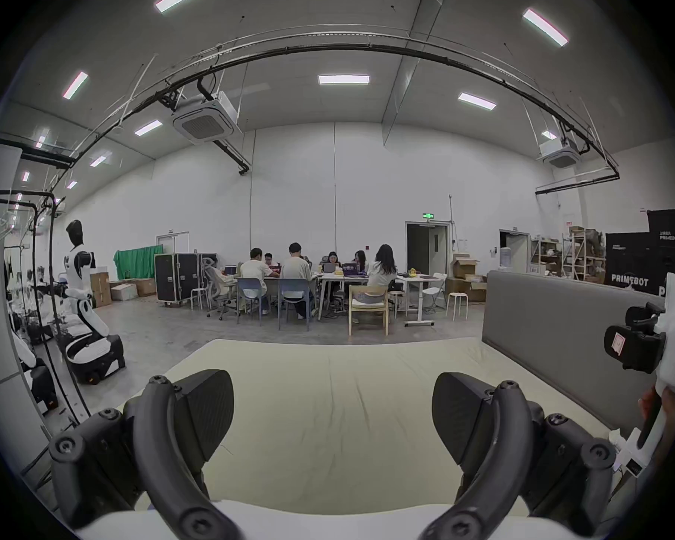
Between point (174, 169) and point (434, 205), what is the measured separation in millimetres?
9371

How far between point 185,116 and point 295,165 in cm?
410.0

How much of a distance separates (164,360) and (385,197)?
6.339m

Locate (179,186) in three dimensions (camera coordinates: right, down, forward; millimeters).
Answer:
(-5682, -3067, 5925)

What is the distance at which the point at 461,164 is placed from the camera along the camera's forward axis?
5975mm

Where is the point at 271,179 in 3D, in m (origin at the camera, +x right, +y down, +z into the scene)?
(-2.032, -2.797, 5.979)

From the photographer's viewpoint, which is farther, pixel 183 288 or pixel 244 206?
pixel 244 206

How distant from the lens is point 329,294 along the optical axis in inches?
173.20

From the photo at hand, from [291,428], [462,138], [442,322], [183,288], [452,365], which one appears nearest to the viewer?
[291,428]

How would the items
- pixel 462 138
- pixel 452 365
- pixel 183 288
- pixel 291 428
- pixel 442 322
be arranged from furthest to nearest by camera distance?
pixel 462 138
pixel 183 288
pixel 442 322
pixel 452 365
pixel 291 428

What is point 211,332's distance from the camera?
2790mm

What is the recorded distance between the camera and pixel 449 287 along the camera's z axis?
19.064 ft

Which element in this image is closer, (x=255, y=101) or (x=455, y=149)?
(x=255, y=101)

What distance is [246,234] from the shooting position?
605.4 centimetres

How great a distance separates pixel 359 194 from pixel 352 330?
431.3cm

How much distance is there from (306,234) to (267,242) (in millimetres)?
1205

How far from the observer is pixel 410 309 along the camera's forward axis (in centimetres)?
410.7

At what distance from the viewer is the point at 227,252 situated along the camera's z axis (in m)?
6.073

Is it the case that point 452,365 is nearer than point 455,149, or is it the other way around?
point 452,365

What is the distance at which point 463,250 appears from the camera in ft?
20.155

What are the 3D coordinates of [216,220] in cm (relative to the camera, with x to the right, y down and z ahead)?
(-389.3, -161.4, 602.0)

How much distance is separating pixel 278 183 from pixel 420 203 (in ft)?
14.374

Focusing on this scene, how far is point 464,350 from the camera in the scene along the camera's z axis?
1.150 metres
